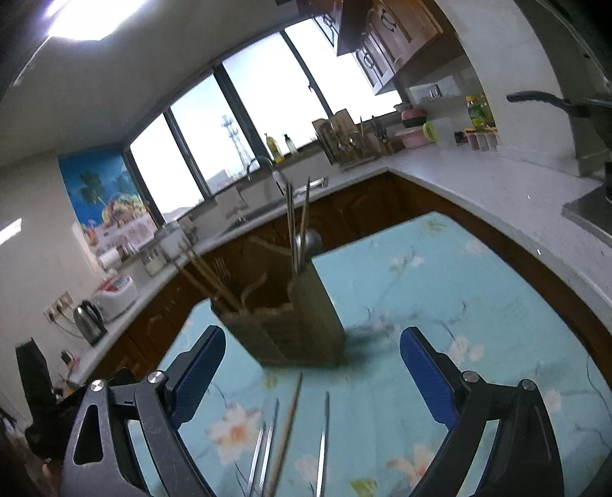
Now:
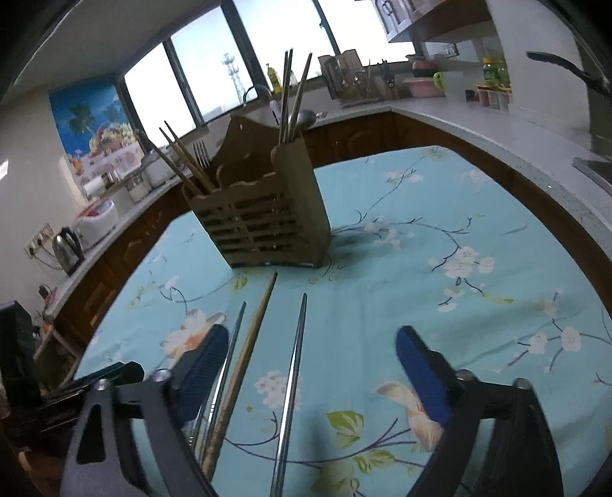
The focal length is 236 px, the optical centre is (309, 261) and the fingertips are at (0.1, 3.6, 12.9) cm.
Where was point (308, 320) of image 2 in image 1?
[331, 415]
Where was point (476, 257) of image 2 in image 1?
[468, 345]
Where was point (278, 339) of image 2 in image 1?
[309, 431]
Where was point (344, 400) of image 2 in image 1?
[362, 472]
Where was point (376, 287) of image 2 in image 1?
[385, 385]
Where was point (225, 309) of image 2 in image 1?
[262, 406]
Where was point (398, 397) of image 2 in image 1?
[401, 467]
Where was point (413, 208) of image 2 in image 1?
[415, 299]
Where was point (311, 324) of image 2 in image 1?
[334, 418]
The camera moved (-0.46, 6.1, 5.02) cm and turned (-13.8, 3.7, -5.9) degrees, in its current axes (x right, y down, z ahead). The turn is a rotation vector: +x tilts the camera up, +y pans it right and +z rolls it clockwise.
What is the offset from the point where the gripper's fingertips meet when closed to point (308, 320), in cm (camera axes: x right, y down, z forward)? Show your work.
Same point in image 1: (331, 415)
Lens distortion: too large to triangulate
Estimated depth ≈ 20.0 cm
Right of the camera = (x - centre x) * depth / focal length = (308 - 309) * 20.0 / 236 = -0.1 cm
Down from the camera = (y - centre y) * depth / focal length = (320 - 261) * 20.0 / 236 = 5.0 cm
Offset = (right, down, depth) - fingertips = (-0.1, 5.0, 20.0) - (0.1, 3.6, 12.9) = (-0.2, 1.4, 7.1) cm
Between the fingers? no
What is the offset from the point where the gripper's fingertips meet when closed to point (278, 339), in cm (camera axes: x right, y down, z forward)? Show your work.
Same point in image 1: (309, 431)
Lens distortion: too large to triangulate
Estimated depth ≈ 19.4 cm
Right of the camera ≈ -2.7 cm
Down from the camera ≈ 6.7 cm
Offset = (right, down, depth) - fingertips = (-2.7, 6.7, 19.4) - (0.1, 3.6, 12.9) = (-2.8, 3.1, 6.5) cm
Between the fingers? no
